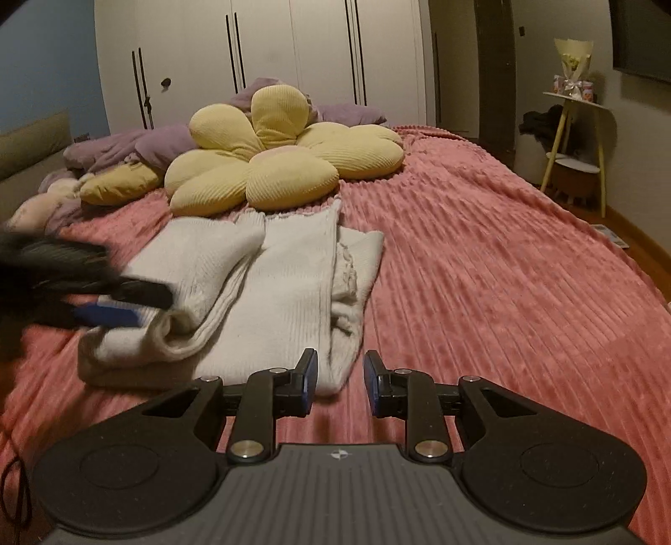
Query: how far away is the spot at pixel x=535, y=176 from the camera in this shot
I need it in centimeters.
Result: I'd say 174 centimeters.
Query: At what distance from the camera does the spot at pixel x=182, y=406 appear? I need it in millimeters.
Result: The camera is 75 millimeters from the spot at pixel x=182, y=406.
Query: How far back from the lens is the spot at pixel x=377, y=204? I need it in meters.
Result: Close to 0.41 meters.
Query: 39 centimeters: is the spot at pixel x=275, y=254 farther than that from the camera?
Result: no
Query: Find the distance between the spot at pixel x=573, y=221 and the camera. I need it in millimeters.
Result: The depth is 321 millimeters.
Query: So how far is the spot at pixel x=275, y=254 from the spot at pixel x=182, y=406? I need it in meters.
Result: Looks like 0.24 meters.
